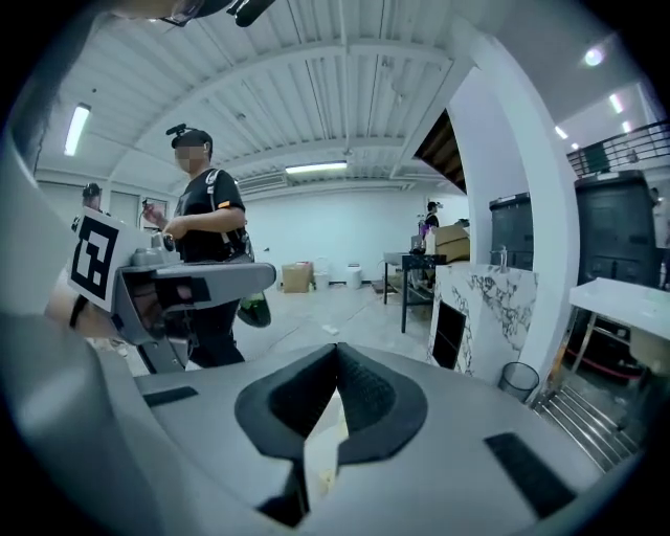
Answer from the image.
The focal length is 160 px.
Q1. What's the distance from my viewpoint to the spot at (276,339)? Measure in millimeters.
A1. 1571 millimeters from the camera.

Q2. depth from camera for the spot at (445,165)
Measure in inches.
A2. I'd estimate 93.4 inches.

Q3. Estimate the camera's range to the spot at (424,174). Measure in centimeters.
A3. I'd say 310.4 centimeters.

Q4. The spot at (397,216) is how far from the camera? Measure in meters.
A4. Depth: 3.960 meters.

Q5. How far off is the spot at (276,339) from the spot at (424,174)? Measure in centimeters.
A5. I get 428.9 centimeters.

